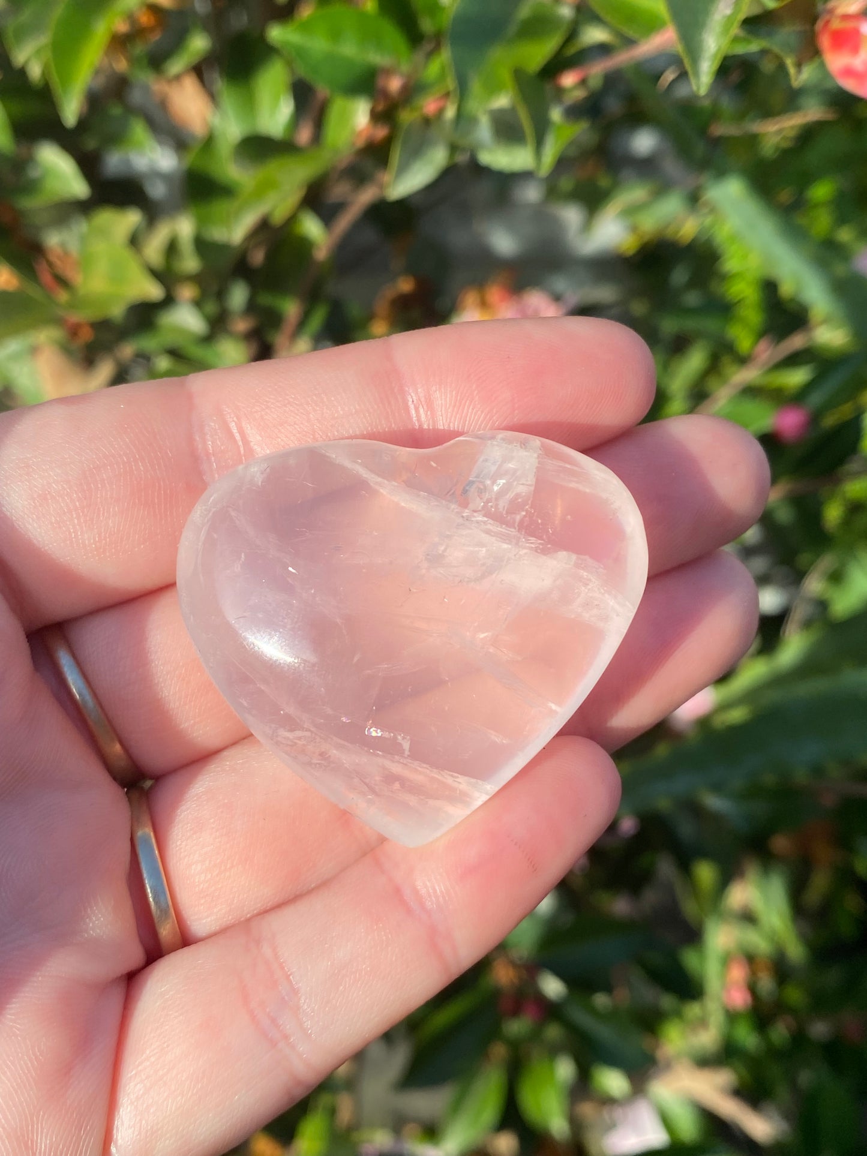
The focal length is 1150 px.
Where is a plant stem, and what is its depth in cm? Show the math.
Location: (324, 255)
Edges: (273, 355), (377, 174)
Span in the image = √((377 - 273)² + (355 - 174)²) = 209 px
Actual span ≈ 3.7 cm
Distance from the camera = focal length · actual span / span in the image = 1150 · 3.7 / 209 = 20.4 cm
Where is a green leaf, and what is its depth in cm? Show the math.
Location: (778, 246)
Edges: (714, 178), (849, 323)
Span in the image = √((849 - 714)² + (323 - 178)²) = 198 px
Actual span ≈ 3.4 cm
Distance from the camera = focal length · actual span / span in the image = 1150 · 3.4 / 198 = 19.7 cm
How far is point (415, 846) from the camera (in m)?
0.175
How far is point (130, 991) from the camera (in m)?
0.166
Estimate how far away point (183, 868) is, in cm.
17.8
